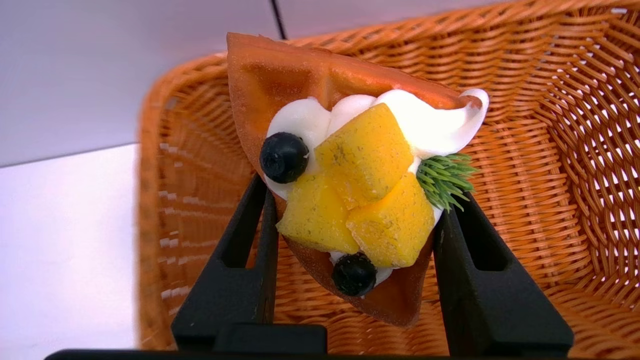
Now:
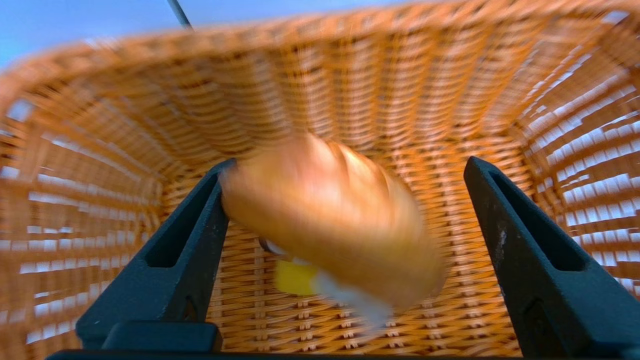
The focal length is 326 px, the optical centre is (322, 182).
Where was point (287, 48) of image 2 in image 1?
[356, 51]
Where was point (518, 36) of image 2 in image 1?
[536, 32]
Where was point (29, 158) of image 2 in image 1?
[175, 138]
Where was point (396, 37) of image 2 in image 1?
[438, 39]
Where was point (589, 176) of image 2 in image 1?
[607, 144]
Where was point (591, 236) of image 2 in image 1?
[612, 195]
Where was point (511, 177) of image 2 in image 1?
[540, 152]
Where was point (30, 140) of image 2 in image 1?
[176, 125]
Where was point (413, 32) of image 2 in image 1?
[451, 35]
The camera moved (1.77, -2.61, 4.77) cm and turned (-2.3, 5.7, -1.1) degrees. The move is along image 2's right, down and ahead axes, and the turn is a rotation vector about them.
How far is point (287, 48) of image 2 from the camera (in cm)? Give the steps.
In image 1: (356, 51)
Lens distortion: small
With the camera's turn undone = (356, 51) rotated by (2.3, -5.7, 1.1) degrees = (326, 37)
Disparity in x = 326 - 287 = 39 px
Pixels from centre = 326 - 322 = 4 px
Depth = (focal length × move right - pixels from centre × move ahead) / disparity = (326 × 1.77 - 4 × 4.77) / 39 = (577.02 - 19.08) / 39 = 557.94 / 39 = 14.3 cm
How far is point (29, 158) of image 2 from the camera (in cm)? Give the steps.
In image 1: (175, 138)
Lens distortion: small
With the camera's turn undone = (175, 138) rotated by (2.3, -5.7, 1.1) degrees = (134, 119)
Disparity in x = 134 - 29 = 105 px
Pixels from centre = 134 - 322 = -188 px
Depth = (focal length × move right - pixels from centre × move ahead) / disparity = (326 × 1.77 - (-188) × 4.77) / 105 = (577.02 - (-896.76)) / 105 = 1473.78 / 105 = 14.0 cm
